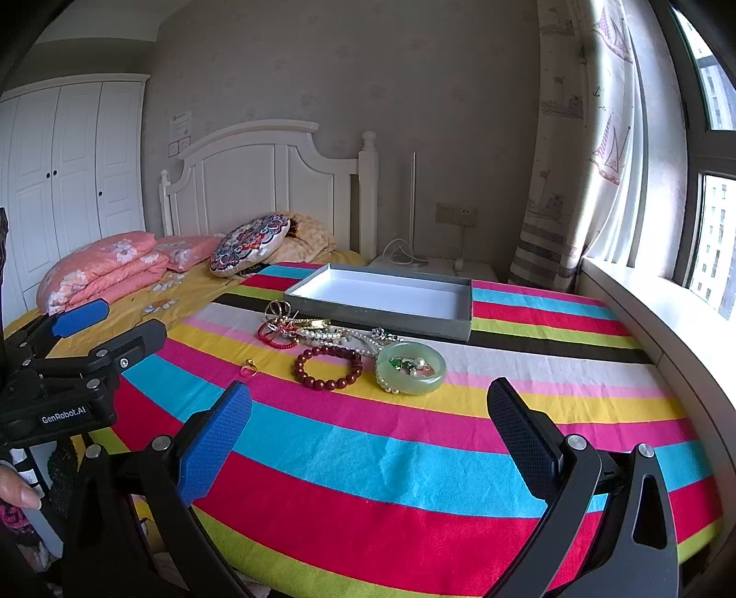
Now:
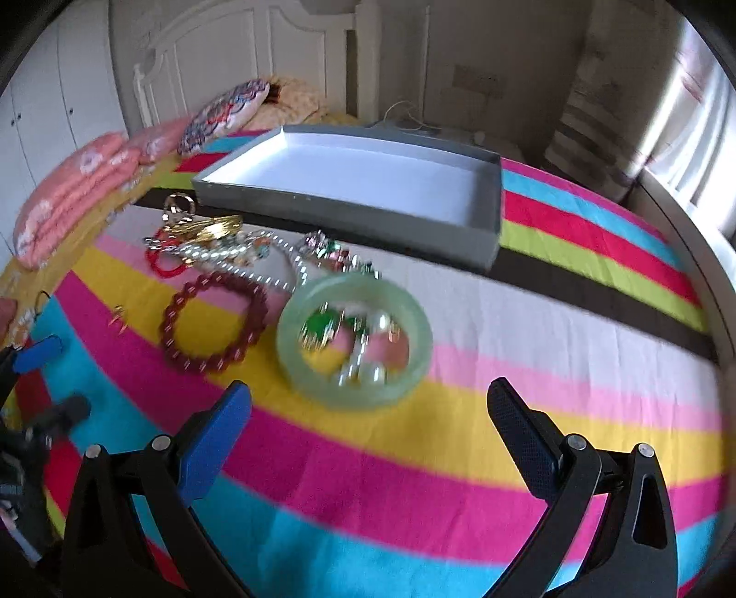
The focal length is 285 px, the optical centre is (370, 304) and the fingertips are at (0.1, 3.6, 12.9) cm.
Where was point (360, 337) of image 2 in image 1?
[412, 369]
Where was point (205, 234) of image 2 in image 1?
[312, 325]
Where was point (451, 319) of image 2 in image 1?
[452, 362]
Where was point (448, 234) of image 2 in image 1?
[445, 325]
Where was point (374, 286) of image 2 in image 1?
[417, 347]
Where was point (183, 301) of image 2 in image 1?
[305, 359]
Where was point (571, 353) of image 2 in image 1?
[518, 371]
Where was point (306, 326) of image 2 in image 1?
[387, 364]
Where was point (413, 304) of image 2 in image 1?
[437, 353]
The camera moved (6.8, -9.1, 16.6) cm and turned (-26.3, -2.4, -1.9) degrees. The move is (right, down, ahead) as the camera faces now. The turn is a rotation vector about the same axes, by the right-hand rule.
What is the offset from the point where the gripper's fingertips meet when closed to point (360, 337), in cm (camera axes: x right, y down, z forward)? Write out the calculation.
Match in image 1: (412, 369)
Lens distortion: small
Without the rotation = (412, 369) rotated by (26.3, 2.4, 1.9) degrees = (425, 237)
Parallax in y = 237 - 337 = -100 px
Pixels from centre = 237 - 304 = -67 px
Depth = (focal length × move down - pixels from centre × move ahead) / parallax = (285 × (-9.1) - (-67) × 16.6) / (-100) = (-2593.5 - (-1112.2)) / (-100) = -1481.3 / (-100) = 14.8 cm
Right of the camera = (x - centre x) × depth / focal length = (360 - 370) × 14.8 / 285 = -0.5 cm
Down from the camera = (y - centre y) × depth / focal length = (337 - 304) × 14.8 / 285 = 1.7 cm
Offset = (right, down, depth) - fingertips = (-0.5, 1.7, 14.8) - (0.1, 3.6, 12.9) = (-0.6, -1.9, 1.9) cm
Between the fingers? no
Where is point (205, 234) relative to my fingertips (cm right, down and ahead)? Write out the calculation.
Match in image 1: (312, 325)
Lens distortion: too large to triangulate
Estimated depth ≈ 19.1 cm
Right of the camera ≈ -12.9 cm
Down from the camera ≈ -5.5 cm
Offset = (right, down, depth) - fingertips = (-12.9, -5.5, 19.1) - (0.1, 3.6, 12.9) = (-13.0, -9.1, 6.2) cm
Between the fingers? no
